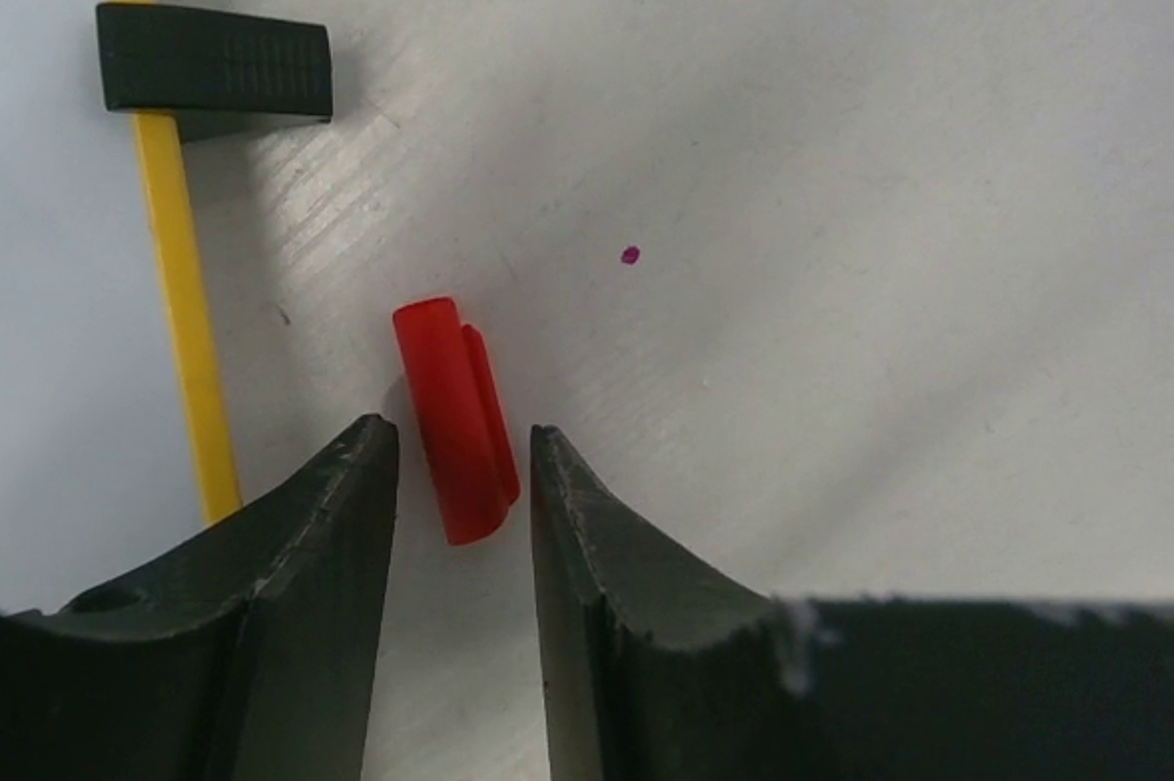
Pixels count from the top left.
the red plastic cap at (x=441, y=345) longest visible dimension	4.3 cm.
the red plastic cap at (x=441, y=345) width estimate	1.5 cm.
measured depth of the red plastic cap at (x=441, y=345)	14.5 cm.
